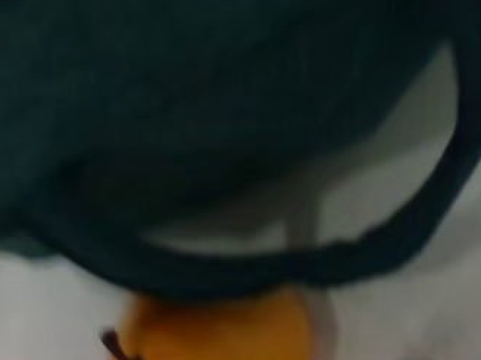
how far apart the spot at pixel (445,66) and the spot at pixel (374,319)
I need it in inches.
Estimated: 4 in.

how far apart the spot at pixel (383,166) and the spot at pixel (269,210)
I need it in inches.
Estimated: 2 in.

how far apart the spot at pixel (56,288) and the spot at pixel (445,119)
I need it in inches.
Estimated: 7 in.

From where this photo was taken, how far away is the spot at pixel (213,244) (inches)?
Its depth is about 14 in.

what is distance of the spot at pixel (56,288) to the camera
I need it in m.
Maybe 0.40 m.

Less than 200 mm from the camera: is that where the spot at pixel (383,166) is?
No

